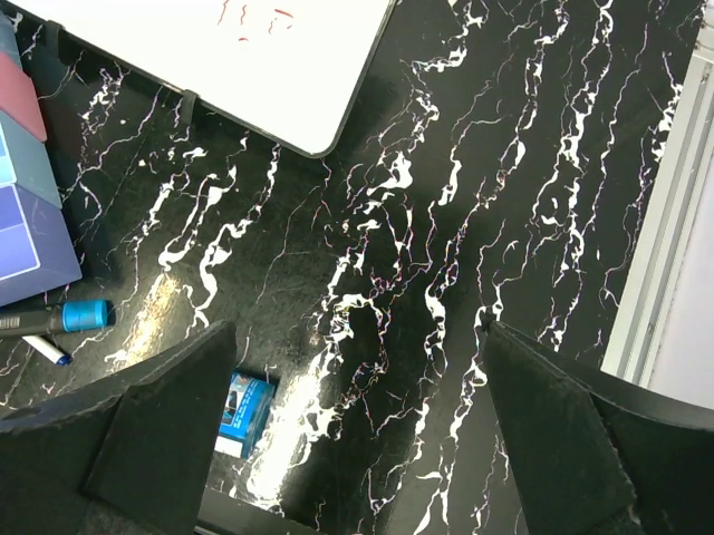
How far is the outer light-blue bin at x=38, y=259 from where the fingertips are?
approximately 32.0 cm
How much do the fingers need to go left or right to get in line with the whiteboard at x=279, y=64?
left by 7.6 cm
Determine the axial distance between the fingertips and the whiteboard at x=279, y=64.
approximately 34.1 cm
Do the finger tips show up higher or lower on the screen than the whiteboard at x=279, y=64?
lower
